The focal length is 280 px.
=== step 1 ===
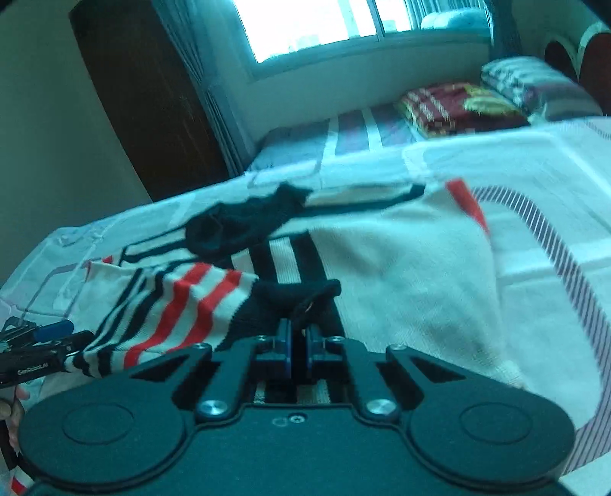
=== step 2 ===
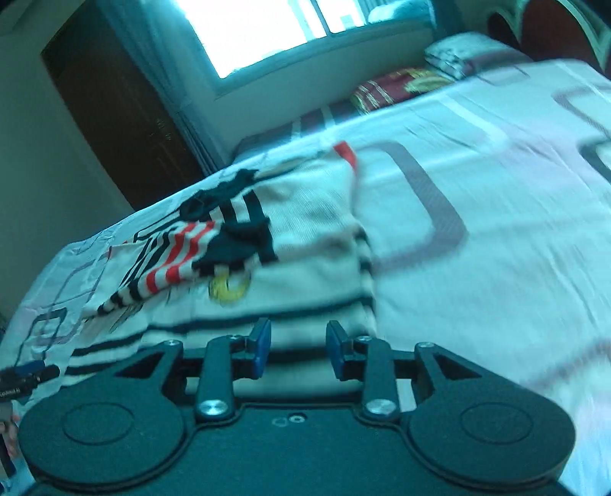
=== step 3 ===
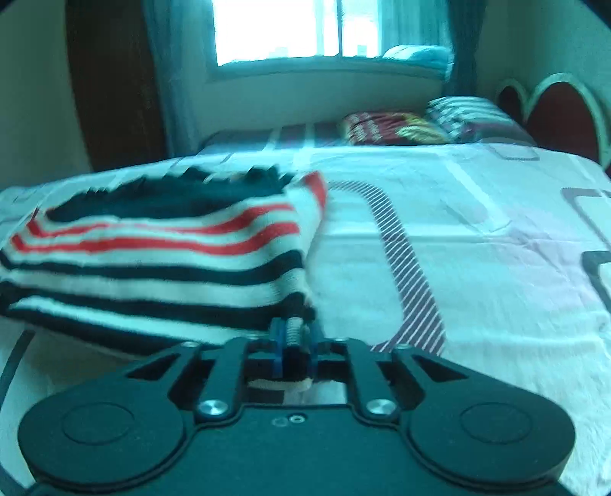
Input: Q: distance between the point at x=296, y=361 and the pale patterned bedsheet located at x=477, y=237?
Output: 9.0 inches
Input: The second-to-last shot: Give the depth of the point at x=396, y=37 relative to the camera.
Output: 53.4 inches
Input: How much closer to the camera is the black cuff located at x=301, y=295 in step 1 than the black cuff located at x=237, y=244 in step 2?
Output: 5.7 inches
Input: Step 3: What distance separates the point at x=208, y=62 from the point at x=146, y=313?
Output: 75.6 inches
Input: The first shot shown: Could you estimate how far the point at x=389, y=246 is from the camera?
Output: 8.2 inches
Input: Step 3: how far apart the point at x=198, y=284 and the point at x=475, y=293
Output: 8.2 inches
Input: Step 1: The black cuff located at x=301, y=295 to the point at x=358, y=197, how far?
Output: 6.3 inches
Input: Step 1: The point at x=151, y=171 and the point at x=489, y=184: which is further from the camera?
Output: the point at x=151, y=171
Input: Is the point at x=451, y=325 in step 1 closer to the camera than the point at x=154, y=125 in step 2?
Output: yes
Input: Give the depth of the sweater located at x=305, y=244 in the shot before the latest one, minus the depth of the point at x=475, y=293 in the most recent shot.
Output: 3.4 inches
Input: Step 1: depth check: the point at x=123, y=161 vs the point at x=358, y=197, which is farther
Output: the point at x=123, y=161
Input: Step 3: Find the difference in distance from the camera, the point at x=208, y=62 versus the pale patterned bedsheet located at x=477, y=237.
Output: 48.2 inches
